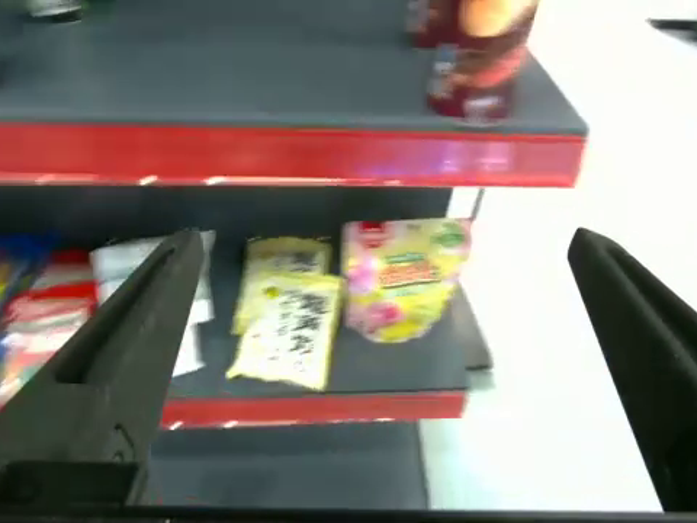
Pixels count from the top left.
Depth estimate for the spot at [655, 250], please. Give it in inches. 73.5 in
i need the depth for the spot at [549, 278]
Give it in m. 1.726 m
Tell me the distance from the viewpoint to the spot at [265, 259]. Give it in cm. 81.0 cm
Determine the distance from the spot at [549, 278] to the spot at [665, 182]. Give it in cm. 90.2 cm
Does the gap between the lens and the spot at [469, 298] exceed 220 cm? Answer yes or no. No
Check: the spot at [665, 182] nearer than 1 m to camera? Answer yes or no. No
